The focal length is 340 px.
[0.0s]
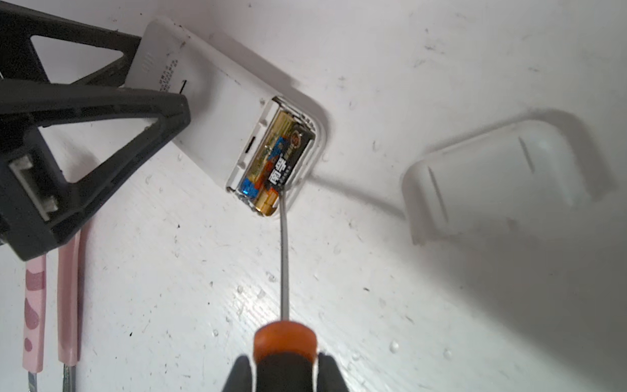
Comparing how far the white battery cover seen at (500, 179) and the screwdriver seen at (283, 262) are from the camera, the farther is the screwdriver.
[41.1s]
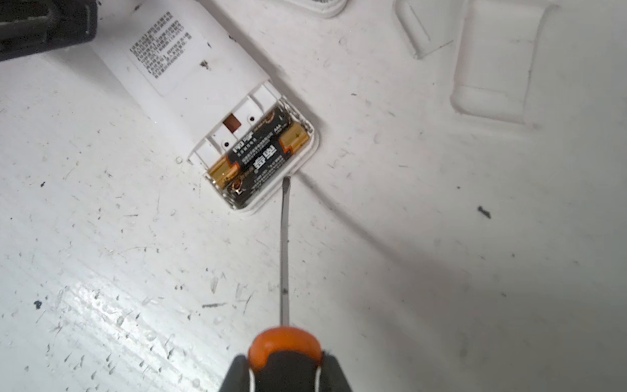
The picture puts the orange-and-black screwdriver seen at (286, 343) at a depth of 8.8 cm.
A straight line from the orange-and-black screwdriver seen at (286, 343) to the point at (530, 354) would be 11.6 cm long.
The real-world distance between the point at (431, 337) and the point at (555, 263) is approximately 5.9 cm.
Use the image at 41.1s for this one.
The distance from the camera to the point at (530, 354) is 15.0 cm.
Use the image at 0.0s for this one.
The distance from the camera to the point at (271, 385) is 7.9 cm.
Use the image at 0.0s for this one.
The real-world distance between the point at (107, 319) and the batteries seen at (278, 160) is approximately 17.3 cm.
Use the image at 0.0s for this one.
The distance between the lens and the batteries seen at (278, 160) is 15.7 cm.
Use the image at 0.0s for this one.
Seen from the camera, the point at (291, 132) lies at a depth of 15.5 cm.
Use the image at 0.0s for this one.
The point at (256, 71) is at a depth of 17.7 cm.
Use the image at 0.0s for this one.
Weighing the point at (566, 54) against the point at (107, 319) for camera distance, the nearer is the point at (566, 54).
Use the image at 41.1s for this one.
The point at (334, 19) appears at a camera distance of 16.8 cm.
